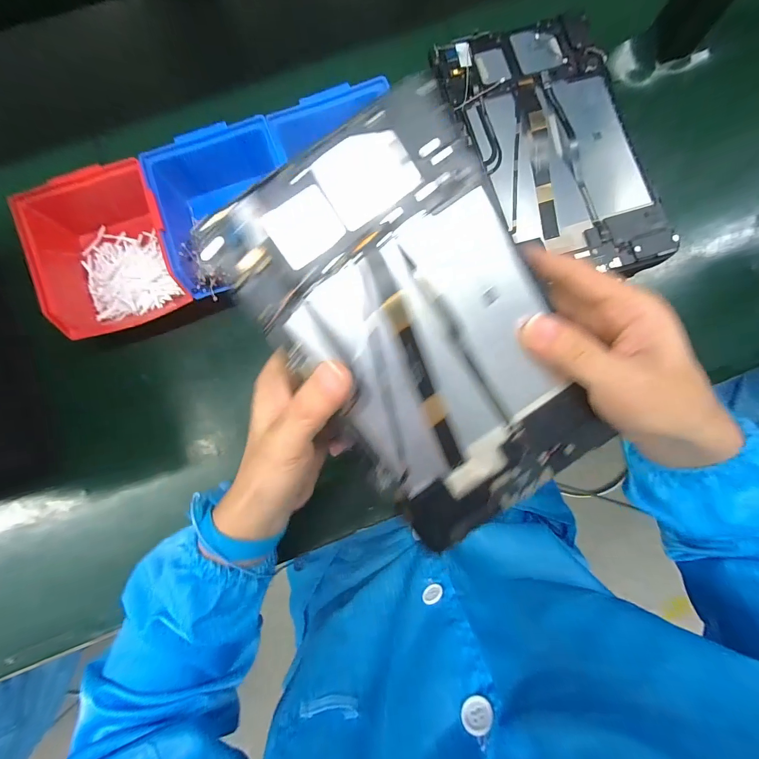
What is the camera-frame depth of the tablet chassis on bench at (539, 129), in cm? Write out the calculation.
Edges: (526, 26), (629, 276)
Physical span across the view ~ 23.4 cm
Apparent span = sqrt((629 - 526)**2 + (276 - 26)**2) = 270 px
Focal length ~ 350 px
Distance = focal length * physical span / apparent span = 350 * 23.4 / 270 = 30.3 cm
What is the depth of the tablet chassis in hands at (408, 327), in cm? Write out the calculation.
Edges: (303, 152), (537, 486)
Physical span across the view ~ 23.7 cm
Apparent span = sqrt((537 - 303)**2 + (486 - 152)**2) = 408 px
Distance = focal length * physical span / apparent span = 350 * 23.7 / 408 = 20.3 cm
